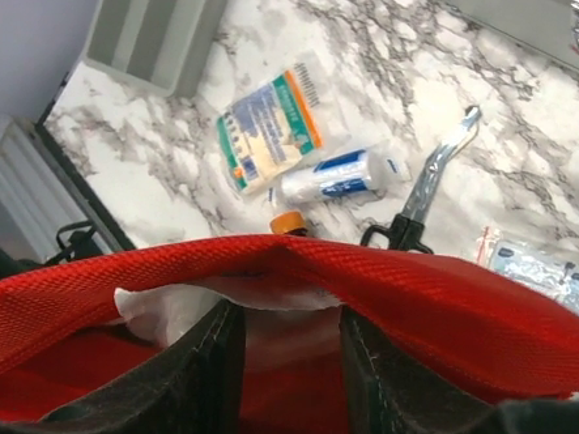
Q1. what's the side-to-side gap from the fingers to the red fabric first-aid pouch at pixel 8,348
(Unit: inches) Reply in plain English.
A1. Seen from the wrist camera, the red fabric first-aid pouch at pixel 8,348 is offset from the fingertips by 2.8in to the left.

